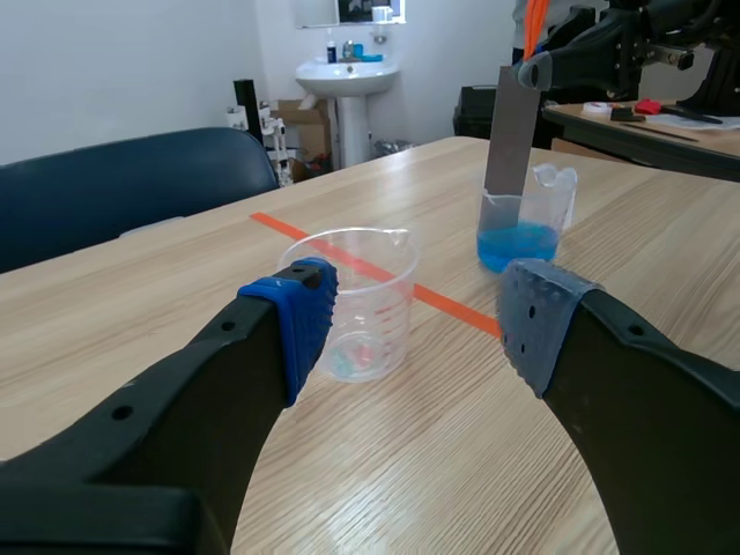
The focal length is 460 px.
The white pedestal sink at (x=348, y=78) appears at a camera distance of 92 in.
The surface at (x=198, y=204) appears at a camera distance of 30 in.
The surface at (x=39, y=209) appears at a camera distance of 24 in.
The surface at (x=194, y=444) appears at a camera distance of 3 in.
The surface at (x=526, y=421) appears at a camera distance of 11 in.
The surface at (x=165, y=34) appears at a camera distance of 78 in.
